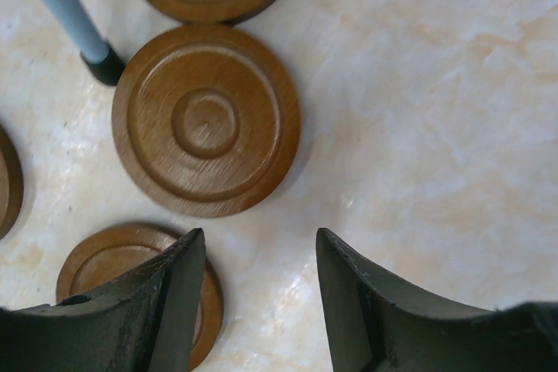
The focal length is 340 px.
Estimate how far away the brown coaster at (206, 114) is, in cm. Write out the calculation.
True size ≈ 10.8 cm
Opposite edges: (206, 25), (206, 216)
Apparent size = 216 - 25 = 191 px
Distance = focal length × true size / apparent size = 340 × 10.8 / 191 = 19.2 cm
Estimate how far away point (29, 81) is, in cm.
20.7
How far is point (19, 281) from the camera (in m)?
0.230
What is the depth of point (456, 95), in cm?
18.7
